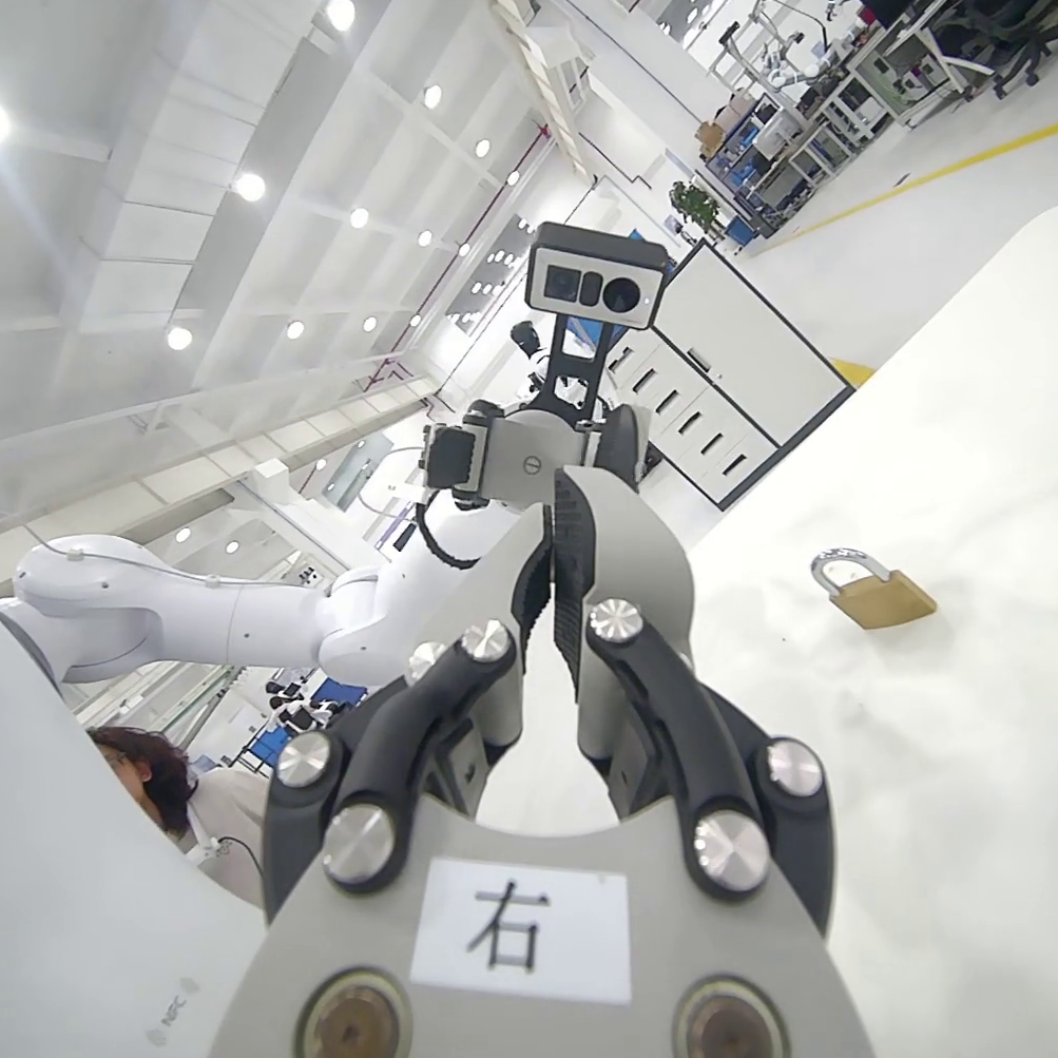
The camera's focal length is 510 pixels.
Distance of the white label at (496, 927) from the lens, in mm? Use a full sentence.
Relative to the camera, the white label at (496, 927) sits at a depth of 50 mm.

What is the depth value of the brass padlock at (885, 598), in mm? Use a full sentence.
Looking through the camera, the brass padlock at (885, 598) is about 278 mm away.

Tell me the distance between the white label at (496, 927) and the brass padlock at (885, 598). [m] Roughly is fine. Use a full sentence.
The Euclidean distance from the white label at (496, 927) to the brass padlock at (885, 598) measures 0.31 m.

